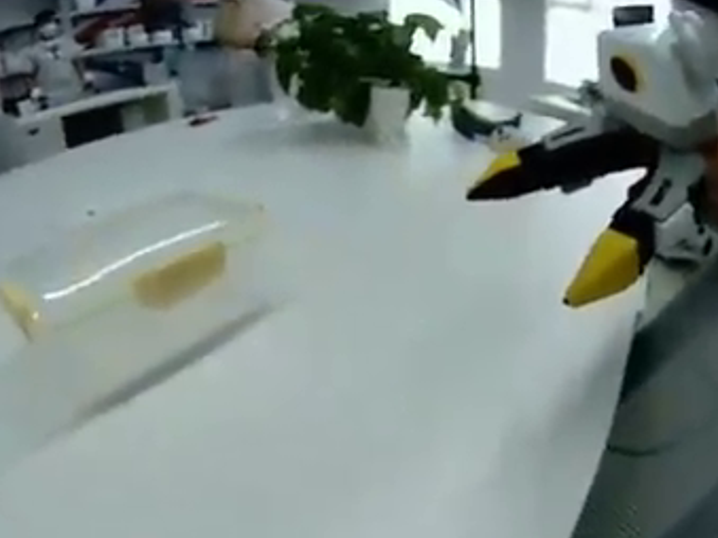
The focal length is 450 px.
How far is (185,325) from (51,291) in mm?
114

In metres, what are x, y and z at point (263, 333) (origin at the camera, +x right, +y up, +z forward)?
(-0.065, -0.044, 0.300)

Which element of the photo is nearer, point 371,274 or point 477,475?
point 477,475

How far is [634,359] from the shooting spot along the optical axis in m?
0.324

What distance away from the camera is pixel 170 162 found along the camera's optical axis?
0.732m

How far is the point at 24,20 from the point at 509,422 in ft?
17.518

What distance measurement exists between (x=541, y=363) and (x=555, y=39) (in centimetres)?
595.7

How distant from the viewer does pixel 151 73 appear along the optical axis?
450.3 centimetres

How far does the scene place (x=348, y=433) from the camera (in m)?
0.228

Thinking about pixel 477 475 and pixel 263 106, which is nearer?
pixel 477 475

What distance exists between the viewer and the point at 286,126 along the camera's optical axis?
3.356 ft

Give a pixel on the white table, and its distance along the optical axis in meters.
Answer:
[259, 481], 0.194 meters

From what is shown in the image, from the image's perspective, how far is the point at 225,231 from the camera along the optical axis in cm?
26.4

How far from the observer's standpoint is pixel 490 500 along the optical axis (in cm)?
19.5

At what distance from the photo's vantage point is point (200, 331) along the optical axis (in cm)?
29.6

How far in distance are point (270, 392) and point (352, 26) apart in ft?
2.588

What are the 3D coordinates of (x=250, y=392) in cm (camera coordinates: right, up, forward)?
(-6.2, -7.1, 24.8)
